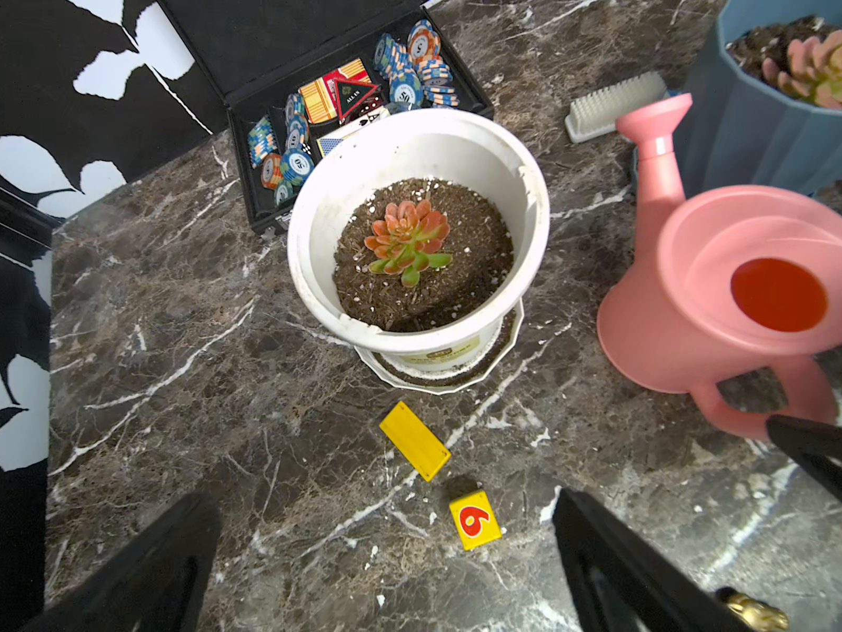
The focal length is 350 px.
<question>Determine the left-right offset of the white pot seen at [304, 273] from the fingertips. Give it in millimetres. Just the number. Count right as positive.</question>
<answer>-51</answer>
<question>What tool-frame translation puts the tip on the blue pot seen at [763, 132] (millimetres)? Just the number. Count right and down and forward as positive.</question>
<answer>[241, -79, 184]</answer>
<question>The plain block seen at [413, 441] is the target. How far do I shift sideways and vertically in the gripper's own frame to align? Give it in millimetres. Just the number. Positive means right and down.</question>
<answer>[25, 141]</answer>
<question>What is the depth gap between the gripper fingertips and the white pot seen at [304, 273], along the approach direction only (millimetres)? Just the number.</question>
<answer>149</answer>
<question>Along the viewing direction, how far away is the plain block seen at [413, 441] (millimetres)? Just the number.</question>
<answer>298</answer>
